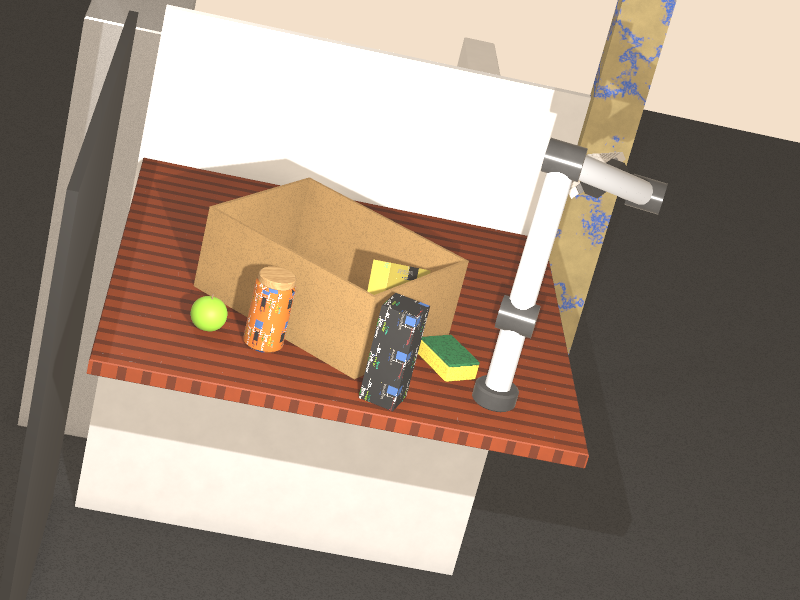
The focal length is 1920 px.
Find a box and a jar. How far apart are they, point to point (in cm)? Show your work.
Box: at (394, 351), depth ≈ 337.2 cm
Jar: at (270, 309), depth ≈ 345.5 cm
Offset in the image plane ≈ 23.5 cm
Depth offset = 345.5 − 337.2 = 8.3 cm
Straight-line distance = √(offset in the image plane² + depth offset²) = √(23.5² + 8.3²) = 24.9 cm
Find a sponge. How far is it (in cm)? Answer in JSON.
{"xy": [448, 358], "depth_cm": 356.5}
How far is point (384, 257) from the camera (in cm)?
376.0
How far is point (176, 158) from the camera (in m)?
4.165
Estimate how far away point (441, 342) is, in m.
3.617
